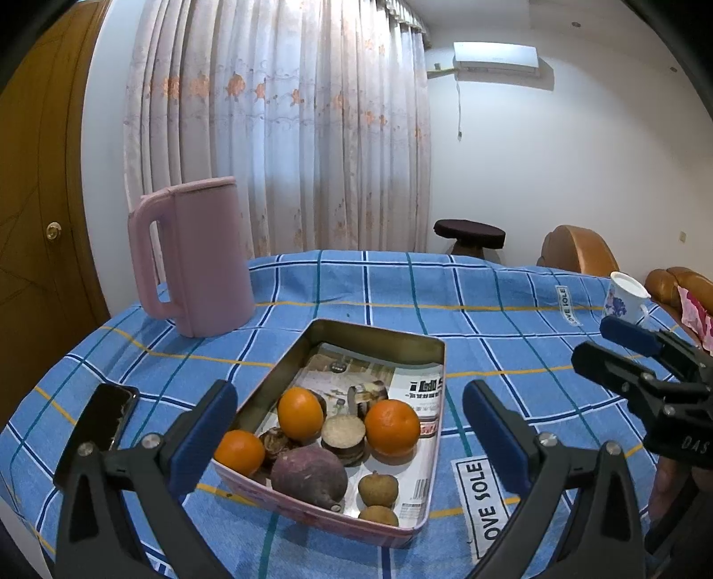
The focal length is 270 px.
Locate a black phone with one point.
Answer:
(98, 423)

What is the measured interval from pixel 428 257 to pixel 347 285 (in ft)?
0.502

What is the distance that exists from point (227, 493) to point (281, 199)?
1209mm

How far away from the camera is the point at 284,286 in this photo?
0.455 meters

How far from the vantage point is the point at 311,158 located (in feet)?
3.915

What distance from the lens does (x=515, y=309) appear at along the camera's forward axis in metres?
0.409

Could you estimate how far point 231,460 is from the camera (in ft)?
0.476

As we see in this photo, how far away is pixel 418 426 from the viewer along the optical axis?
0.612 ft

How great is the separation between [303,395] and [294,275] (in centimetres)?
29.4

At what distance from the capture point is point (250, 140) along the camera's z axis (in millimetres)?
909

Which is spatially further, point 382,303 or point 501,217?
point 501,217

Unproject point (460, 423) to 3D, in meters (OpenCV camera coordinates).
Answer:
(0.104, 0.111, 0.222)

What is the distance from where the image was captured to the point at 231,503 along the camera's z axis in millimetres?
148

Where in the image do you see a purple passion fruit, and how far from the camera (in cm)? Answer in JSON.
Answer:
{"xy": [309, 475], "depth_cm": 13.8}

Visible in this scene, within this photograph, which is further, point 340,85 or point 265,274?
point 340,85

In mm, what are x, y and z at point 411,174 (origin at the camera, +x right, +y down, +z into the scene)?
(521, -1076, 2033)

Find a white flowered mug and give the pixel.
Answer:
[624, 296]

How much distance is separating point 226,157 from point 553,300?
1104 millimetres

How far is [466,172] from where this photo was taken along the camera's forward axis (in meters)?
2.158

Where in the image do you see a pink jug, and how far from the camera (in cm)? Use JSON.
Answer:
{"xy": [196, 258], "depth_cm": 30.7}

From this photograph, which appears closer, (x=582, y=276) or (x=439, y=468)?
(x=439, y=468)

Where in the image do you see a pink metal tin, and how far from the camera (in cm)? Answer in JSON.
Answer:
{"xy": [392, 339], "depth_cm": 28.7}
